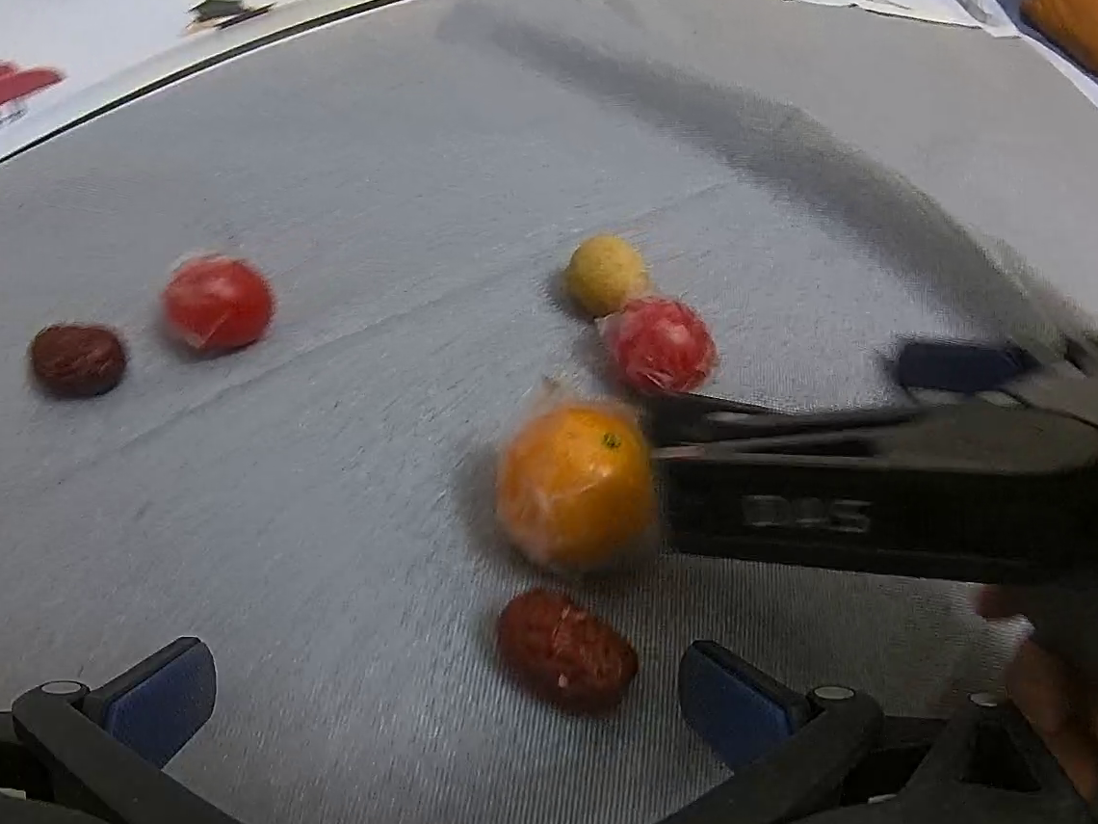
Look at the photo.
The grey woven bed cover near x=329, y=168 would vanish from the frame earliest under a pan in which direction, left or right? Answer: Right
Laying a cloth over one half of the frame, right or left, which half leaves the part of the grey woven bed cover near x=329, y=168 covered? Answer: Left
